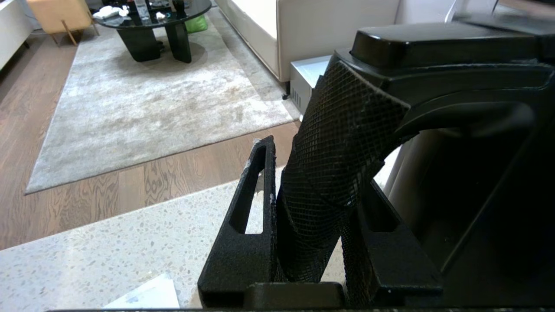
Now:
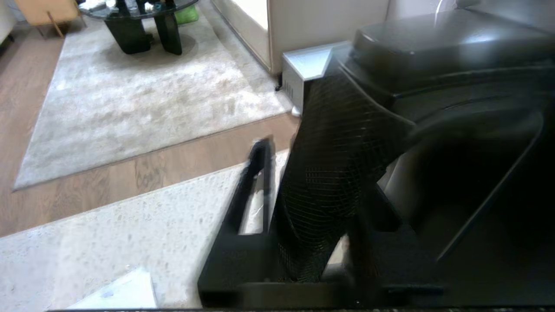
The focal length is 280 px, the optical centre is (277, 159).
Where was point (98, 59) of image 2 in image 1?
[110, 66]
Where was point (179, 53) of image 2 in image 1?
[189, 61]
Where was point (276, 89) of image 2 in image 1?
[284, 98]
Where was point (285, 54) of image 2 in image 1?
[293, 64]
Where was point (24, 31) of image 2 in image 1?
[39, 39]
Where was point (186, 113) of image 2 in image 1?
[194, 120]
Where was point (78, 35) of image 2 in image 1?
[90, 43]
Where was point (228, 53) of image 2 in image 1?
[237, 62]
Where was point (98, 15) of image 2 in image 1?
[110, 24]
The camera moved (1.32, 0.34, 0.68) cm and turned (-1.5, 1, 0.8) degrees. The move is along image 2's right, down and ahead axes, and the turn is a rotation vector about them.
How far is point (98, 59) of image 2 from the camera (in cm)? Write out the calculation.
Same point in image 1: (110, 66)
Lens distortion: small
Corrected for the turn = (110, 66) rotated by (1.5, -1, -0.8) degrees = (100, 59)
Disparity in x = 100 - 98 = 2 px, too small to triangulate
Estimated depth ≈ 247.3 cm
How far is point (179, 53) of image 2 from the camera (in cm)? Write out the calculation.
Same point in image 1: (189, 61)
Lens distortion: small
Corrected for the turn = (189, 61) rotated by (1.5, -1, -0.8) degrees = (181, 53)
Disparity in x = 181 - 179 = 2 px, too small to triangulate
Estimated depth ≈ 250.0 cm
